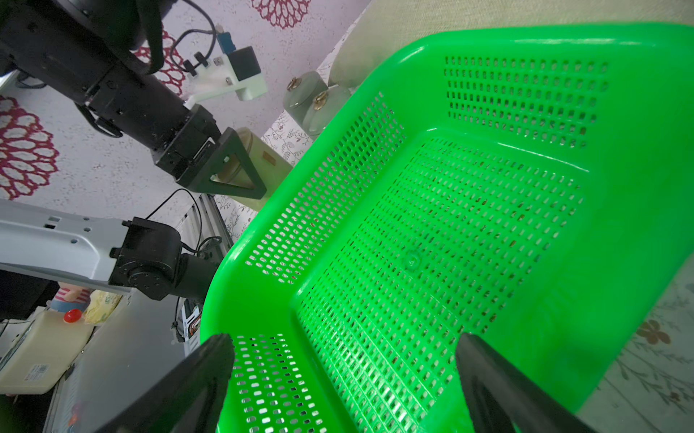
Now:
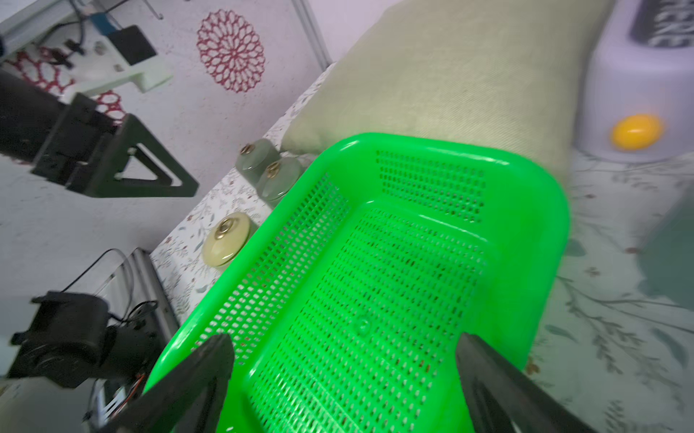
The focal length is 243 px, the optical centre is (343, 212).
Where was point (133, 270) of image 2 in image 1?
[201, 210]
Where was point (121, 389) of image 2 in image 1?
[197, 307]
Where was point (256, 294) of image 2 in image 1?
[299, 226]
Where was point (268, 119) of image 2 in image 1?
[317, 58]
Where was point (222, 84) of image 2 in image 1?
[269, 20]
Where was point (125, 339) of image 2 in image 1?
[196, 267]
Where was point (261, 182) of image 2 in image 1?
[308, 117]
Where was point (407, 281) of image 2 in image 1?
[473, 221]
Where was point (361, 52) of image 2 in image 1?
out of view
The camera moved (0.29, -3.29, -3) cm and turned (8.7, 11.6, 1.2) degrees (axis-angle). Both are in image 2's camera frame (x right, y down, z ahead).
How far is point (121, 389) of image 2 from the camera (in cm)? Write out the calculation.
In image 1: (197, 307)
Lens distortion: small, but non-square pixels can throw off triangulation
Depth by eye ≈ 36.9 cm
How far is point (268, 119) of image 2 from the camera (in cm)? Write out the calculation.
In image 1: (317, 58)
Lens distortion: small, but non-square pixels can throw off triangulation
Depth by eye ≈ 74.2 cm
